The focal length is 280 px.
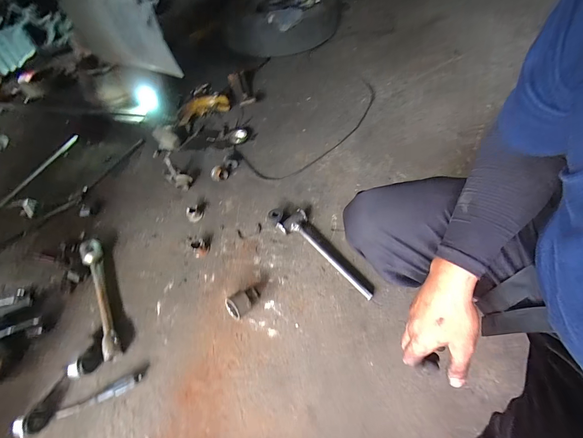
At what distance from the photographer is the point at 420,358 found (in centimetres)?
41.4

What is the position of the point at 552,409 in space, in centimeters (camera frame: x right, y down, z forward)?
(27.5, 20.1, 29.7)

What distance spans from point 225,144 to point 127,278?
2.253ft

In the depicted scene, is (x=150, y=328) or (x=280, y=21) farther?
(x=280, y=21)

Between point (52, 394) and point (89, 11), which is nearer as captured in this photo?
point (52, 394)

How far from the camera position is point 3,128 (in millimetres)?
1644

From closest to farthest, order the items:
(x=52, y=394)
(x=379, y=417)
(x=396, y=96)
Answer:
1. (x=379, y=417)
2. (x=52, y=394)
3. (x=396, y=96)

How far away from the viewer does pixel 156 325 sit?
0.781 m

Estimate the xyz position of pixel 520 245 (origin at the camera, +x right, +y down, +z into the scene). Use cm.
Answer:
(32.5, 3.8, 40.1)

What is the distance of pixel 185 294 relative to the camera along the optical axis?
0.831 metres

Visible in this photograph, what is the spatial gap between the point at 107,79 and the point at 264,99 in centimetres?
74.6

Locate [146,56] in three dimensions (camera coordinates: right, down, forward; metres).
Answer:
(-0.532, -0.594, 1.035)

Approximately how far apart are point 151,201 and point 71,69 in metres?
1.113

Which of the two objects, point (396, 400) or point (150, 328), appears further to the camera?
point (150, 328)

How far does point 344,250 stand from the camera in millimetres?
873

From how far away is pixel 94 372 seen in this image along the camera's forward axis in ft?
2.298

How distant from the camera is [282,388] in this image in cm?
65.4

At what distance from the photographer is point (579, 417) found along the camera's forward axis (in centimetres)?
28.1

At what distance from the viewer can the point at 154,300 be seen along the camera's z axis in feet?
2.707

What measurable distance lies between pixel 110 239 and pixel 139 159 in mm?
373

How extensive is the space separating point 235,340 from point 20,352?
587 mm

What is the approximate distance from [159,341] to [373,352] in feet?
1.824

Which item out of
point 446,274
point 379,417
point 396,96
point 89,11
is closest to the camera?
point 446,274
